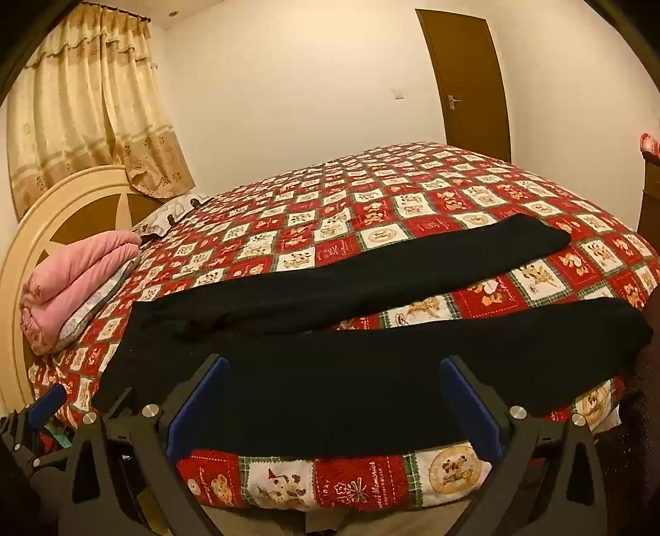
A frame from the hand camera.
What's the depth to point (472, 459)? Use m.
0.163 m
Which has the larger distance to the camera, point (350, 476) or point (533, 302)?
Point (533, 302)
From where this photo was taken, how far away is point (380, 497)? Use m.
0.160 m
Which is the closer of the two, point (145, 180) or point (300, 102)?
Point (145, 180)
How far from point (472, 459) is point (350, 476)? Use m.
0.113 m
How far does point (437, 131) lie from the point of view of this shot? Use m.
2.109 m
